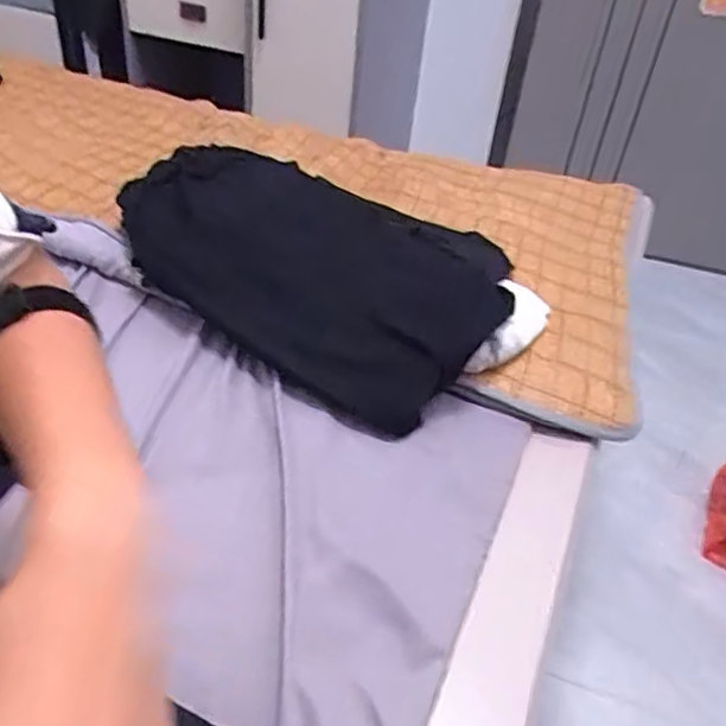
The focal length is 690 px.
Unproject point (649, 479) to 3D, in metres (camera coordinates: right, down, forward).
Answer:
(0.543, 0.221, 1.306)

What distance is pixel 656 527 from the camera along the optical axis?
125.4cm

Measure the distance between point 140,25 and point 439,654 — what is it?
5.718 ft

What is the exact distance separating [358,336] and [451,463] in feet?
0.521

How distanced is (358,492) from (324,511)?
3.5cm

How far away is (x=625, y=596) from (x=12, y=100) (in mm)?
1329

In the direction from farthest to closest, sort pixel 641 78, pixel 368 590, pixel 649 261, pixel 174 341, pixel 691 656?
pixel 641 78 > pixel 649 261 > pixel 691 656 > pixel 174 341 > pixel 368 590

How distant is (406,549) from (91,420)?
28.4 centimetres

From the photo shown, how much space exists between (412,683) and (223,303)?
0.408 meters

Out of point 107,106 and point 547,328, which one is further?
point 107,106

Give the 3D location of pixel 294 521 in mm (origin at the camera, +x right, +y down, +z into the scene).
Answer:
(-53, 122, 532)

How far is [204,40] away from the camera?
65.88 inches

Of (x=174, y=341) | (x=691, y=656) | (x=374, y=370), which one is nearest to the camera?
(x=374, y=370)

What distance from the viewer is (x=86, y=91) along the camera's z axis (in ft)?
4.100

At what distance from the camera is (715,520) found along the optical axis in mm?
1197

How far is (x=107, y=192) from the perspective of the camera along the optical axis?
3.141ft

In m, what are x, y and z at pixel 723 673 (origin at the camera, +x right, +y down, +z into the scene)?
(0.567, 0.488, 1.086)

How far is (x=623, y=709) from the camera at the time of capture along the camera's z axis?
101.7 centimetres

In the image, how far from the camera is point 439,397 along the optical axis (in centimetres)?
66.4

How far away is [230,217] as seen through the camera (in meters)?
0.773

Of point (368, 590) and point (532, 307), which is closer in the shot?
point (368, 590)

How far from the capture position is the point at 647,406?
142.4 cm

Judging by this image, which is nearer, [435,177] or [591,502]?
[435,177]
